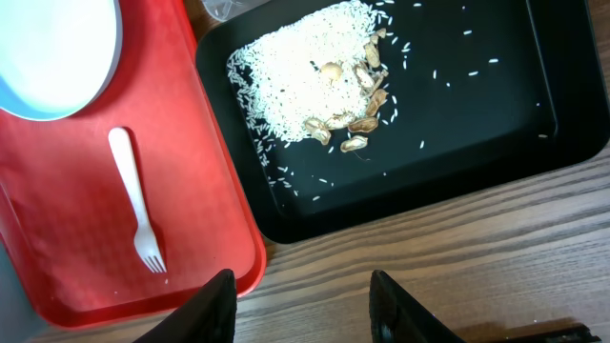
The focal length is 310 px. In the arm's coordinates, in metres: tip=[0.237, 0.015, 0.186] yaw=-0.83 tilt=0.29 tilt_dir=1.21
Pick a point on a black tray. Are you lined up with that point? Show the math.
Black tray: at (509, 125)
Spot straight below the gripper: (332, 174)
Offset right in the picture ~ 0.146 m
Offset up in the picture ~ 0.047 m
Picture right, in the arm's axes = (cos(yaw), sin(yaw)) = (cos(-0.83), sin(-0.83)) = (0.675, -0.738)
Picture up, in the arm's axes = (-sin(yaw), cos(yaw)) = (0.738, 0.675)
Move = offset right * picture right + offset up * picture up = 0.146 * (0.675, -0.738) + 0.047 * (0.738, 0.675) = (0.133, -0.076) m
Goal = tip + move = (0.237, 0.015) + (0.133, -0.076) = (0.370, -0.061) m
Distance to move = sqrt(0.133**2 + (-0.076)**2) = 0.153 m
Lined up (within 0.02 m)? 0.153 >= 0.02, so no
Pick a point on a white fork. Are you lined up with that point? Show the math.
White fork: at (145, 239)
Spot straight below the gripper: (332, 174)
Offset right in the picture ~ -0.194 m
Offset up in the picture ~ -0.076 m
Picture right, in the arm's axes = (cos(yaw), sin(yaw)) = (cos(-0.83), sin(-0.83)) = (0.675, -0.738)
Picture up, in the arm's axes = (-sin(yaw), cos(yaw)) = (0.738, 0.675)
Move = offset right * picture right + offset up * picture up = -0.194 * (0.675, -0.738) + (-0.076) * (0.738, 0.675) = (-0.187, 0.092) m
Goal = tip + move = (0.237, 0.015) + (-0.187, 0.092) = (0.050, 0.107) m
Distance to move = sqrt((-0.187)**2 + 0.092**2) = 0.208 m
Lined up (within 0.02 m)? 0.208 >= 0.02, so no
